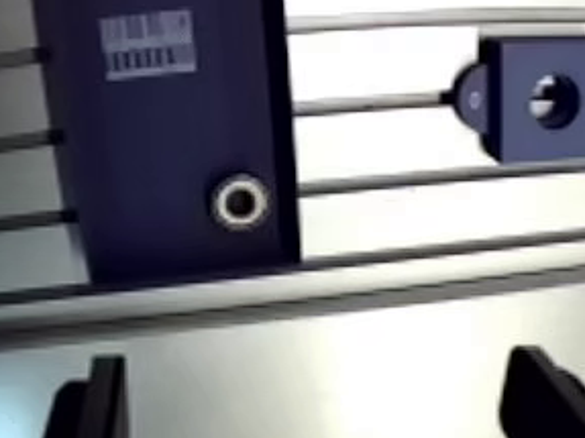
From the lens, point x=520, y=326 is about 52.5 centimeters away.
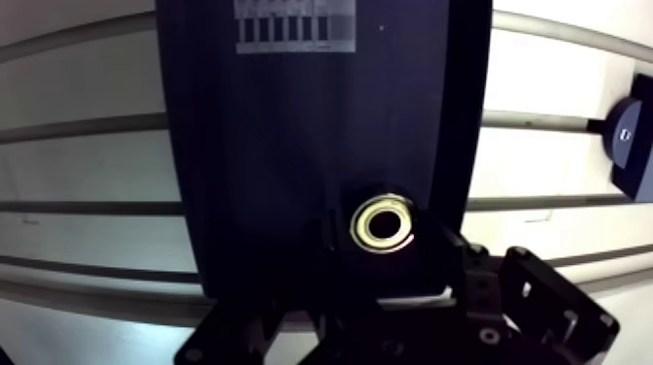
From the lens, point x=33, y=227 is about 20.1 centimeters away.
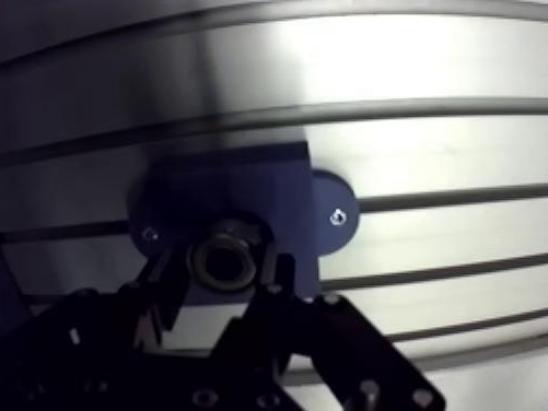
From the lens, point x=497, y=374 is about 25.9 centimeters away.
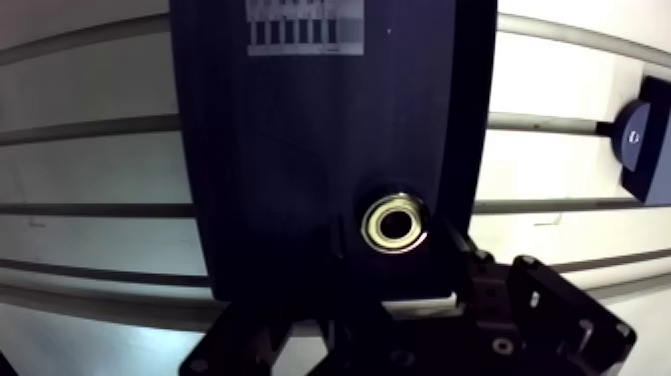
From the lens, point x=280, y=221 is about 19.4 centimeters away.
